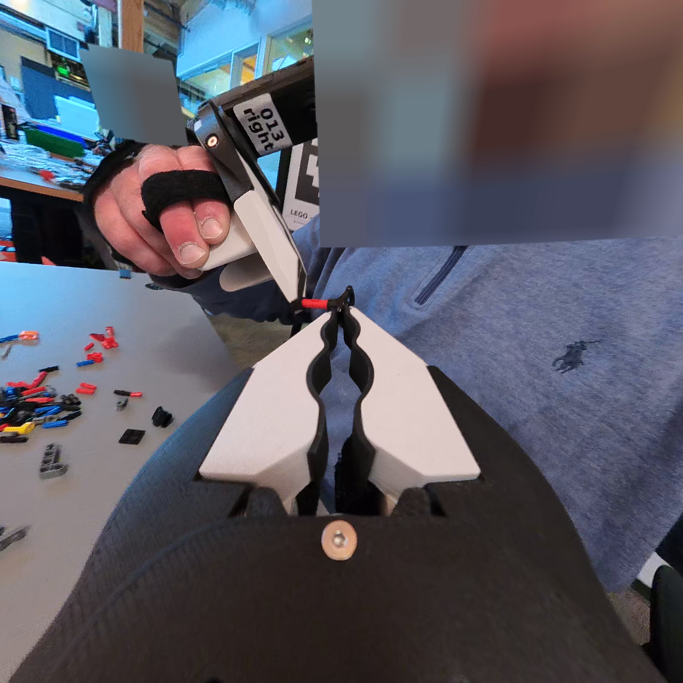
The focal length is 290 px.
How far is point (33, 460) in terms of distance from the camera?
0.237 metres

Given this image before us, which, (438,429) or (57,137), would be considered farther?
(57,137)

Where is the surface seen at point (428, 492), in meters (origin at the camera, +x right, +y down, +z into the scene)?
(0.018, 0.032, 0.061)

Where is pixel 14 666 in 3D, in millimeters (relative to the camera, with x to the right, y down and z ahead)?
(-170, 169, 149)

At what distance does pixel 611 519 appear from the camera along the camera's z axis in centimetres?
18.5

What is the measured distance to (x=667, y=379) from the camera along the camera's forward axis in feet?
0.560

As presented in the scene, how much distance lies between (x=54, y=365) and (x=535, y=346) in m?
0.491

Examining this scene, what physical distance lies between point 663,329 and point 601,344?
30 mm

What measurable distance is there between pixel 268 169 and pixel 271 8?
1533 millimetres

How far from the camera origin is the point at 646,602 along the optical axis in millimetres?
1110

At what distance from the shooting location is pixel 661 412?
0.171m

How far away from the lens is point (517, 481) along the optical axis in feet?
0.203

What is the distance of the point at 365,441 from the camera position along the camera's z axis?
7.1 centimetres

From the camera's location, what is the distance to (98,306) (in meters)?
0.465

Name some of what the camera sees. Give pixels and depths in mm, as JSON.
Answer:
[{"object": "pale counter", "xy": [111, 303], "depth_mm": 486}, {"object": "small black connector", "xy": [343, 300], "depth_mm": 144}, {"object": "grey beam", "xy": [53, 460], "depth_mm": 236}, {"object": "flat black plate", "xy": [132, 436], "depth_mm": 279}, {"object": "thin lego axle assembly", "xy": [321, 303], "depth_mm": 152}]

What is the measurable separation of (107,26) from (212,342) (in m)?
6.830

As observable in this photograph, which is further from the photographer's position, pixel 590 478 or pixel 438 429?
pixel 590 478

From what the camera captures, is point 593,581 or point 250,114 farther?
point 250,114
